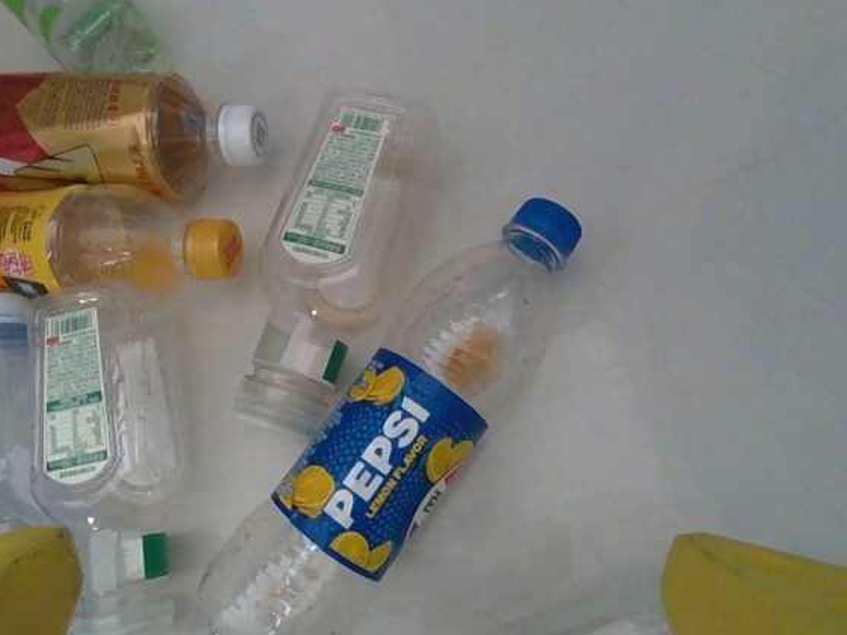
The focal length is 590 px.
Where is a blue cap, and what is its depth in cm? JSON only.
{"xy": [540, 217], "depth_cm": 25.2}
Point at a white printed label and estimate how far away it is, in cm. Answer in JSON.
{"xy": [320, 233], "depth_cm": 25.4}
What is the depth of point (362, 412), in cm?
23.0
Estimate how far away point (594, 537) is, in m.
0.25
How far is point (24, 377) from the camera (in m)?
0.29
